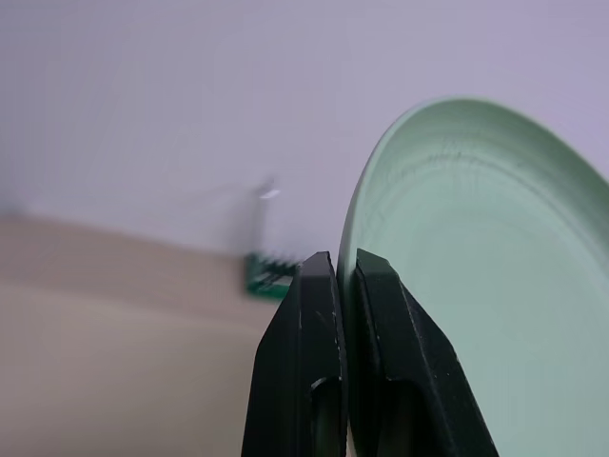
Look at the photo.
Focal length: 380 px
> Guess how far the spot at (452, 194) is from the lens.
16 centimetres from the camera.
> In this image, which is closer: the spot at (425, 346) or the spot at (560, 296)?
The spot at (425, 346) sits closer.
> From the camera, how far is the spot at (498, 350)?
Around 14 centimetres.
> Please determine how far apart the spot at (416, 312) and the spot at (498, 350) are.
Roughly 9 centimetres in a straight line.
